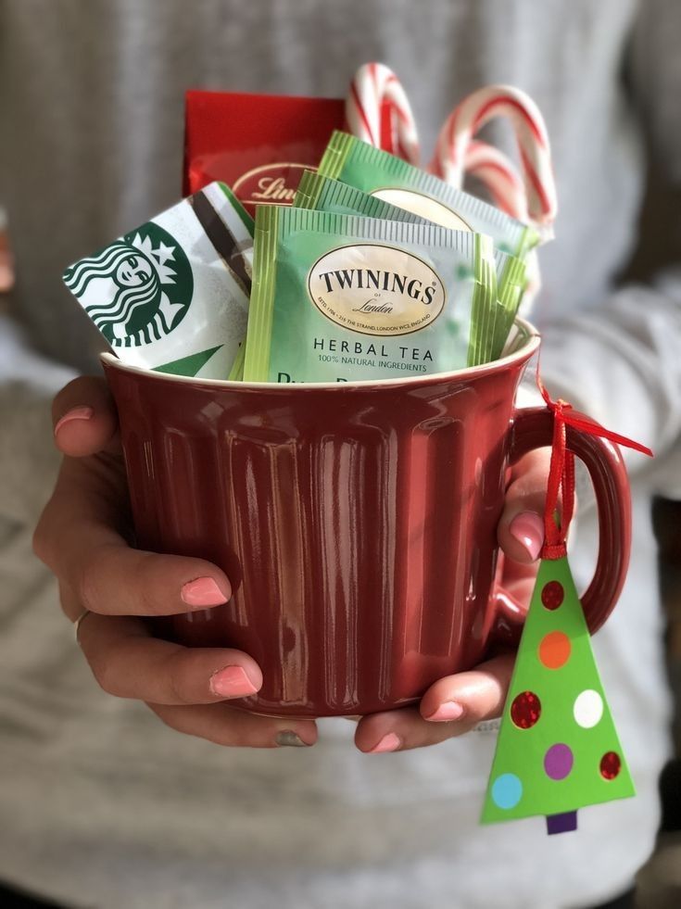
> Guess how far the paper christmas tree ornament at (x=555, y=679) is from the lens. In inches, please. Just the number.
13.8
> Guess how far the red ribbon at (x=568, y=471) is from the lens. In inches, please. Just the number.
13.3
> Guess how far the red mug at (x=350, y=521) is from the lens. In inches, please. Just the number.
12.5
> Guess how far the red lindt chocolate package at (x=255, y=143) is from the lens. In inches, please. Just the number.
15.4
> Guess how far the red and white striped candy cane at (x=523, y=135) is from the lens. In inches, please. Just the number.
16.6
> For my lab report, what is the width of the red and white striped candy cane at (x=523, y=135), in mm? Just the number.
41
